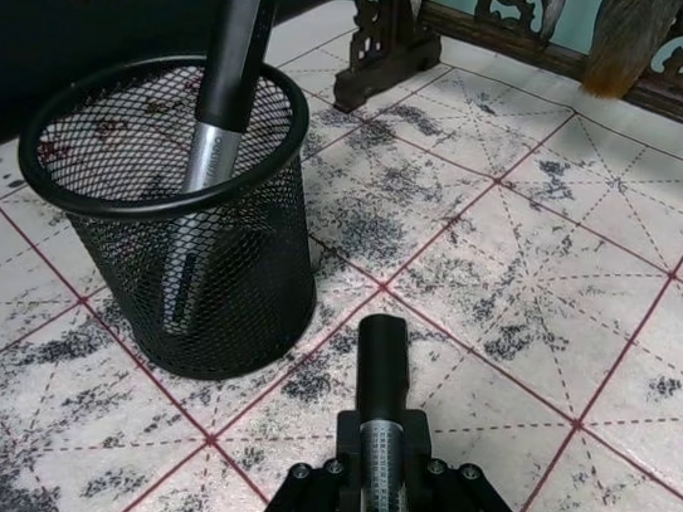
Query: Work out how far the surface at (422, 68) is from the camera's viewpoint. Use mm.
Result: About 371 mm from the camera.
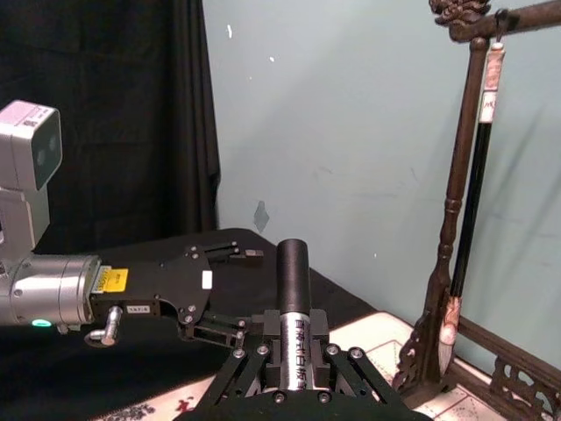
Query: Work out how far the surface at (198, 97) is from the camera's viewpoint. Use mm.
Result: About 836 mm from the camera.
